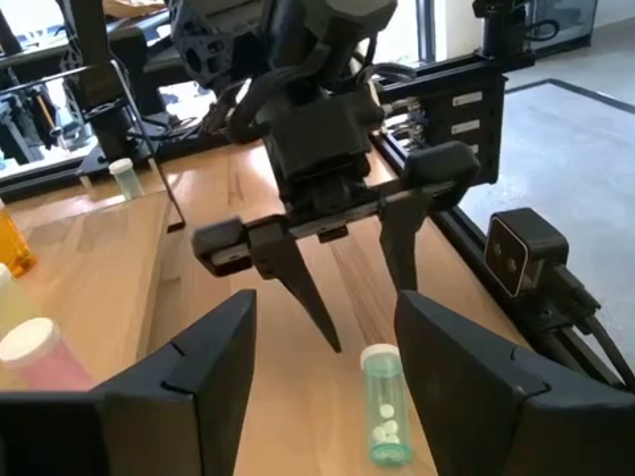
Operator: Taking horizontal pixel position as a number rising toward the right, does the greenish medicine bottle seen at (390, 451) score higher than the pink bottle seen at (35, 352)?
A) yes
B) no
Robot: A
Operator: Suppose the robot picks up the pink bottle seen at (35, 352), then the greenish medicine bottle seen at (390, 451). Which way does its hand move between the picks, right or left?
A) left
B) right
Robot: B
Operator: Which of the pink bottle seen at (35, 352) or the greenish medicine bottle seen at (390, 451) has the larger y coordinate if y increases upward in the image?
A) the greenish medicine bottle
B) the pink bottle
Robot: B
